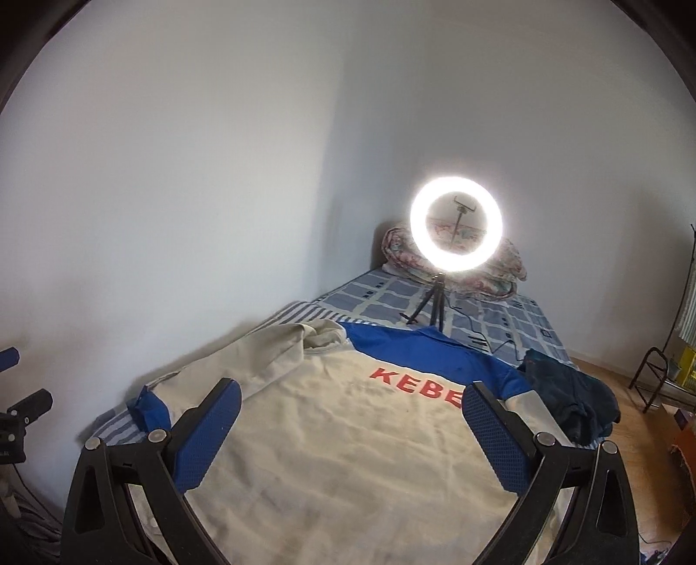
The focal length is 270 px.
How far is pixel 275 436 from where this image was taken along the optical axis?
0.383 meters

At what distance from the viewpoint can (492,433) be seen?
0.079m

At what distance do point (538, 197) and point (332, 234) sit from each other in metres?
1.474

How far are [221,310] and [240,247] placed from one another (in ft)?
0.505

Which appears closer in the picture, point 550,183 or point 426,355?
point 426,355

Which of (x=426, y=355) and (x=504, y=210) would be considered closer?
(x=426, y=355)

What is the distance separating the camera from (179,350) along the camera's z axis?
1.577ft

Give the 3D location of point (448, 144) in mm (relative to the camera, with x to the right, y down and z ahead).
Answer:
(688, -1084, 1511)

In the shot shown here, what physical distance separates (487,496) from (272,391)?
428 millimetres

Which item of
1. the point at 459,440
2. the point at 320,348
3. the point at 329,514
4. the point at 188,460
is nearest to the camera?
the point at 188,460

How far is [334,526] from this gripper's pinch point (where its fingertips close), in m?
0.281

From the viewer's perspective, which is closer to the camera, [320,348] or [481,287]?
[320,348]

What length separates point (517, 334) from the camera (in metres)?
0.935

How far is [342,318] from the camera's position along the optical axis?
2.677 feet

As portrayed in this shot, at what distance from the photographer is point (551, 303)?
151.3 cm

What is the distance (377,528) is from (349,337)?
18.34 inches

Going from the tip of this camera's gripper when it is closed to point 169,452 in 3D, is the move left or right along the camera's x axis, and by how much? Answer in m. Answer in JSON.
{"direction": "left", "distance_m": 0.055}

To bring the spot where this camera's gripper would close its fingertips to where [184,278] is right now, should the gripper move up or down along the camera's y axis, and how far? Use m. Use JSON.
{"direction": "up", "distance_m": 0.083}

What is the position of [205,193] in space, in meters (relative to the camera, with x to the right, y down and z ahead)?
(-0.272, -0.209, 0.430)

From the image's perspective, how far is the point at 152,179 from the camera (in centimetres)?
31.5

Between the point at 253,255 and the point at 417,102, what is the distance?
1556 mm

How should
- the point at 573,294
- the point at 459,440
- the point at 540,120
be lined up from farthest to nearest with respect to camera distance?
the point at 573,294, the point at 540,120, the point at 459,440

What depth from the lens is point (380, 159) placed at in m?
1.124

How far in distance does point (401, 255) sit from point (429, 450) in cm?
108.2

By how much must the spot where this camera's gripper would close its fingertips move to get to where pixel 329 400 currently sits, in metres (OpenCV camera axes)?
(-0.036, 0.151, 0.355)

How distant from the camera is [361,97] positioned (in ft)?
2.575

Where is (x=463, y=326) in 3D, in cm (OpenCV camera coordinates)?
(43.5, 9.1, 94.0)
